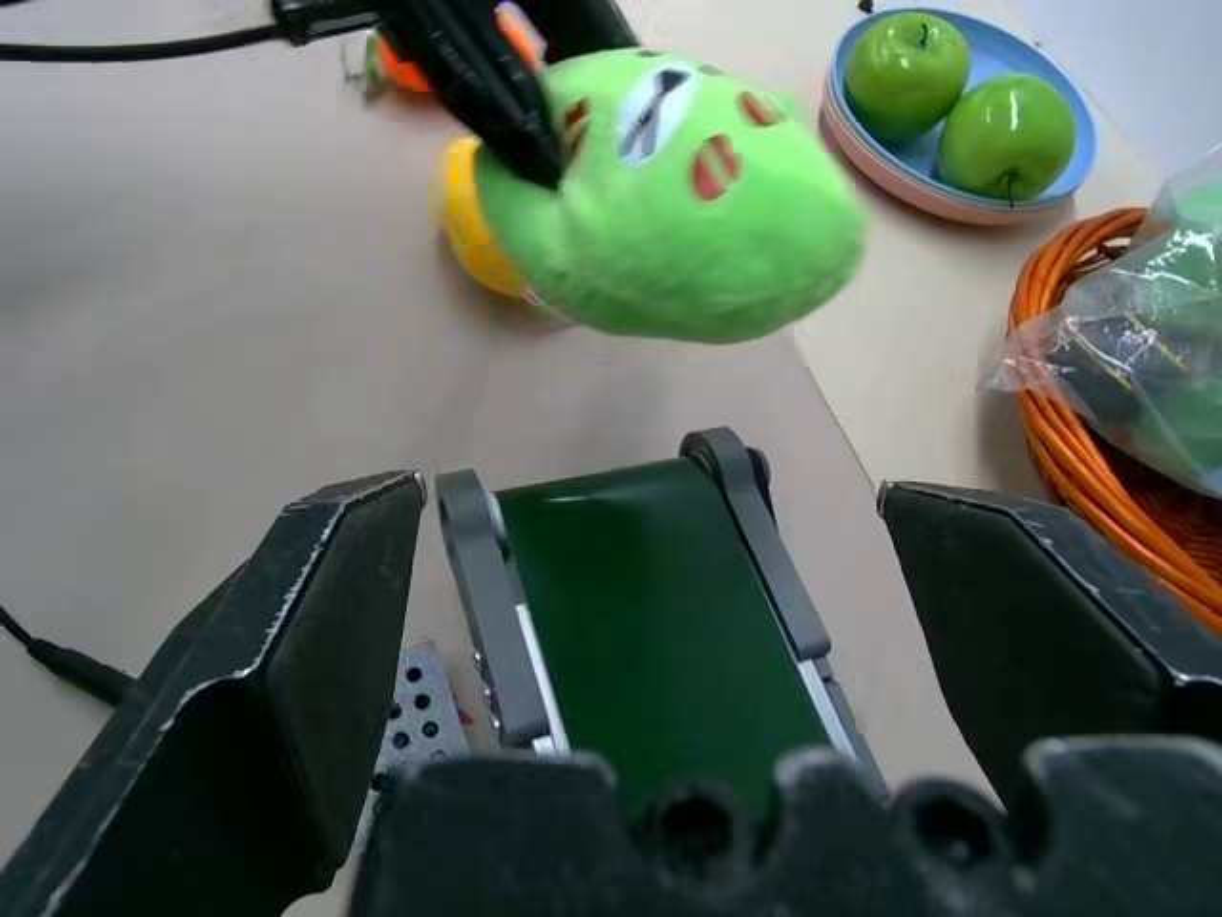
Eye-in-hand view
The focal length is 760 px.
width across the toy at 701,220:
8.0 cm.
